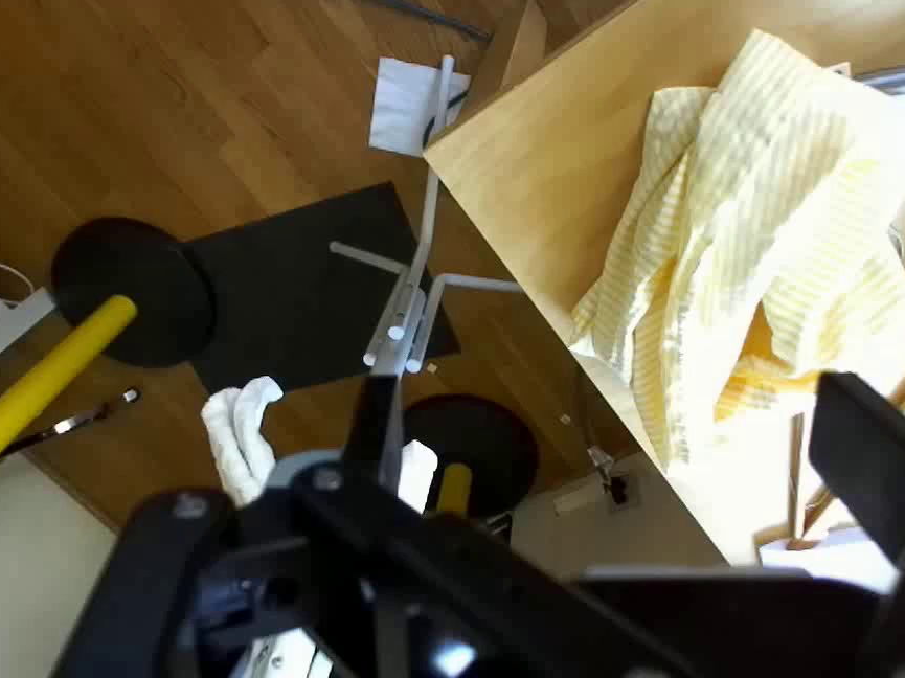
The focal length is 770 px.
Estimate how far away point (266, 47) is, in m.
1.366
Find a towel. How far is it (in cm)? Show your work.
Location: (751, 292)
Endpoints: (698, 445), (834, 73)
Size in the image = sqrt((834 - 698)^2 + (445 - 73)^2) = 396 px
Real size ≈ 30.5 cm
Depth = focal length * real size / size in the image = 770 * 30.5 / 396 = 59.3 cm
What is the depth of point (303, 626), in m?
0.116
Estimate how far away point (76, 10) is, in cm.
137.1
